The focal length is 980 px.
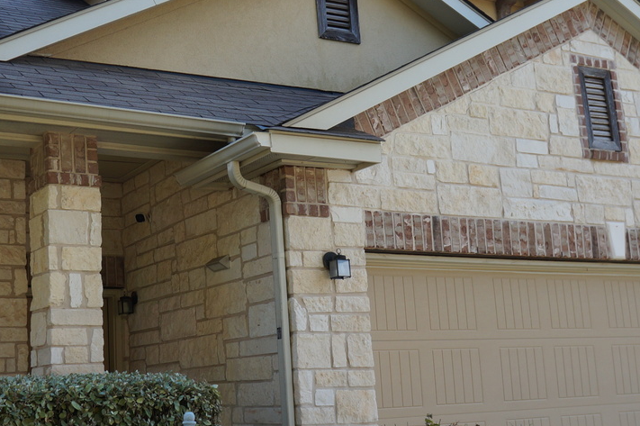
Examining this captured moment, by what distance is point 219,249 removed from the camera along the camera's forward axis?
8.18 m

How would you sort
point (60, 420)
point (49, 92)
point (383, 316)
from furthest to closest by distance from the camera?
point (383, 316) > point (49, 92) > point (60, 420)

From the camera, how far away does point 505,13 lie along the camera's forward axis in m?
12.9

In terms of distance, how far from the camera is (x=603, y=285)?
981 centimetres

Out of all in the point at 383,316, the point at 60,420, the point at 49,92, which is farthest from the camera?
the point at 383,316

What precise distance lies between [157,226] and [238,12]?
2327mm

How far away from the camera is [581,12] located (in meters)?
10.0

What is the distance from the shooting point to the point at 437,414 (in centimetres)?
846

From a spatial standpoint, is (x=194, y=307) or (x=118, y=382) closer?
(x=118, y=382)

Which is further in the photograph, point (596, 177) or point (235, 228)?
point (596, 177)

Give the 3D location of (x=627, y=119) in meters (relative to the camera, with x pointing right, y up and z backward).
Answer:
(2.98, 0.92, -10.06)

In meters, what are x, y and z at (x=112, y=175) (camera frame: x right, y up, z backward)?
(-2.08, 0.38, -9.61)

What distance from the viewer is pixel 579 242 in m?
9.36

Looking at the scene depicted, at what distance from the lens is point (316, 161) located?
304 inches

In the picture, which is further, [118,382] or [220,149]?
[220,149]

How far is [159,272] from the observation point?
29.7 feet

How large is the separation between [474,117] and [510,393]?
2.45 metres

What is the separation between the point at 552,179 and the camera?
9.36 meters

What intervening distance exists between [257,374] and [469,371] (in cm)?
207

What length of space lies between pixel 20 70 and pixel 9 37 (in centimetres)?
31

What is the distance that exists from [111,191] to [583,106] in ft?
15.4

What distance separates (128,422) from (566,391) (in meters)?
5.04

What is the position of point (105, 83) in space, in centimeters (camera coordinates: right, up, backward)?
(-175, 106, -785)
